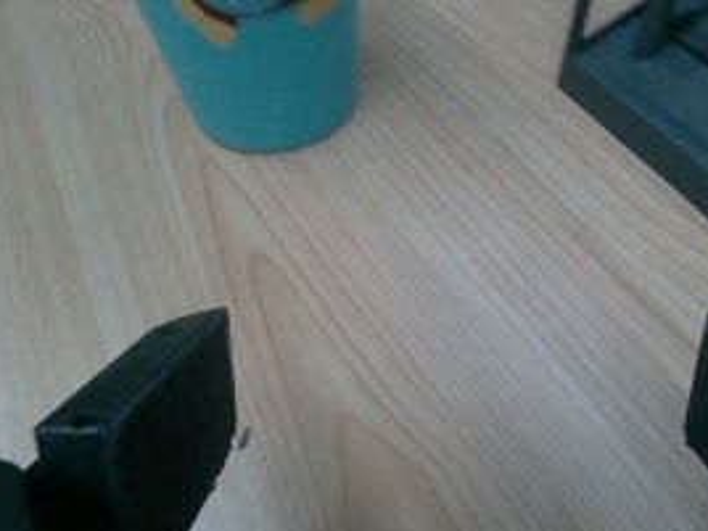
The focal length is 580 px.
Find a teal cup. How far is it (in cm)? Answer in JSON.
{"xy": [257, 54], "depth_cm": 16.0}
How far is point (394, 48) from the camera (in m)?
0.23
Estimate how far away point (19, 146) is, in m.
0.20
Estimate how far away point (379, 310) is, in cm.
15.8
